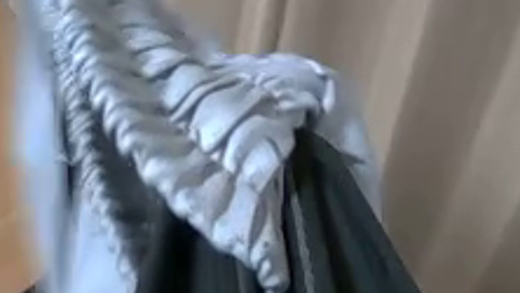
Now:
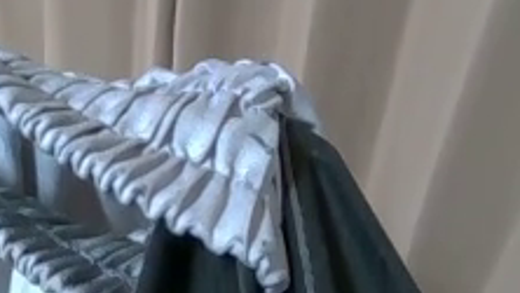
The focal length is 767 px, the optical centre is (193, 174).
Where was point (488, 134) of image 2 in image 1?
out of view
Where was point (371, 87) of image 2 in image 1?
[489, 60]
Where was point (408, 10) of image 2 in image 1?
out of view
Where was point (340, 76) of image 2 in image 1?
[459, 45]
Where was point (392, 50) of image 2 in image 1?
[516, 23]
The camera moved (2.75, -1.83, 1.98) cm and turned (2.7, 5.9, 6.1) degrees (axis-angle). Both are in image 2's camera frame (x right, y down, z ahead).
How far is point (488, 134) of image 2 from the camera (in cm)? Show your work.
Same point in image 1: out of view, so can't triangulate
Estimated depth ≈ 81.2 cm
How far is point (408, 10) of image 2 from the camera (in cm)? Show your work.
Same point in image 1: out of view, so can't triangulate
Estimated depth ≈ 81.1 cm
